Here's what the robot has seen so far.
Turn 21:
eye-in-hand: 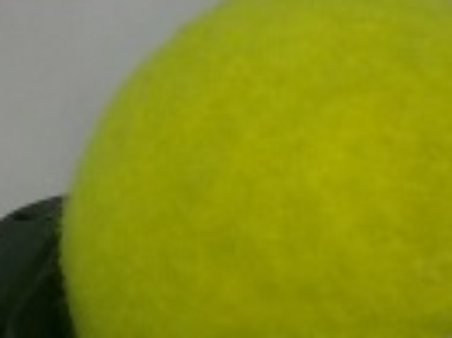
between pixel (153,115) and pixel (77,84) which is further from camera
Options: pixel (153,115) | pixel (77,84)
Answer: pixel (77,84)
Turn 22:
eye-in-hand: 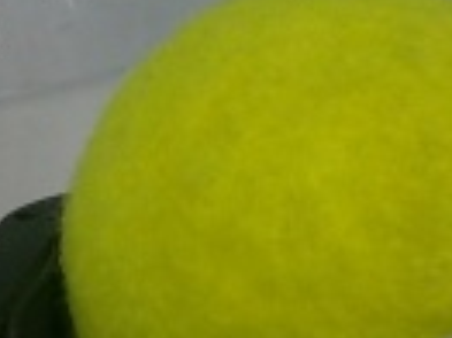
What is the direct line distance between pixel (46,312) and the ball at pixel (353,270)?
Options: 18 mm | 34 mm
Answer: 34 mm
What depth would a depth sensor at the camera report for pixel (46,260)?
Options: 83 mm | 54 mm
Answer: 83 mm
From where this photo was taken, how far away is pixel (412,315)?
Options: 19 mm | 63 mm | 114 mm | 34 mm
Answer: 63 mm
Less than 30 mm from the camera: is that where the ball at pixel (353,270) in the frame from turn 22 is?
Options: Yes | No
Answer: No
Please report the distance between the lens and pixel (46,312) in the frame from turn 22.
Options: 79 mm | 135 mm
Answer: 79 mm
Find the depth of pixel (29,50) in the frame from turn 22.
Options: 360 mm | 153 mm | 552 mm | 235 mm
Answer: 235 mm
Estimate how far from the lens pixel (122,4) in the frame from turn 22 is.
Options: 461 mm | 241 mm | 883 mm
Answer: 241 mm
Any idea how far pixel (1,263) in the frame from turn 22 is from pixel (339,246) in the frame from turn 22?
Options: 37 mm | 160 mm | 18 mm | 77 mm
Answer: 37 mm
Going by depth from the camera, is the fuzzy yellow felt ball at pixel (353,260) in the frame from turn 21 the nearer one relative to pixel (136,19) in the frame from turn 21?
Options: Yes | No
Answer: Yes
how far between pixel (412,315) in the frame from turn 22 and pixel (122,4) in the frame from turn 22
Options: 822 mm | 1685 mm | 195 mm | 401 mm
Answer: 195 mm
